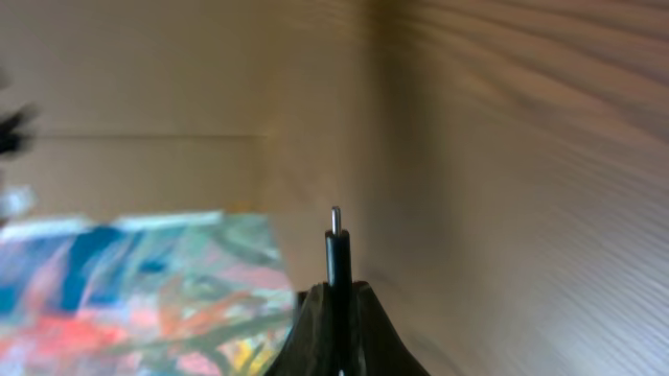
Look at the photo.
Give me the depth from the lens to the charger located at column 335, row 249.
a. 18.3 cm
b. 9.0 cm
b.
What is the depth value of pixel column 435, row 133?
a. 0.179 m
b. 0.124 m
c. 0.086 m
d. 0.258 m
d.
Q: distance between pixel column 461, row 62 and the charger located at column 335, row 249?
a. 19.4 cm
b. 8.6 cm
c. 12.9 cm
a.
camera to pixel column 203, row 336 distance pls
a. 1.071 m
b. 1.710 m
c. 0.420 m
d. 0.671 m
a.
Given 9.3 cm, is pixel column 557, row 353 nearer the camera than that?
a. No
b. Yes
a.
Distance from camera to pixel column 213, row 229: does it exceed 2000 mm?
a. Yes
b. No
b.
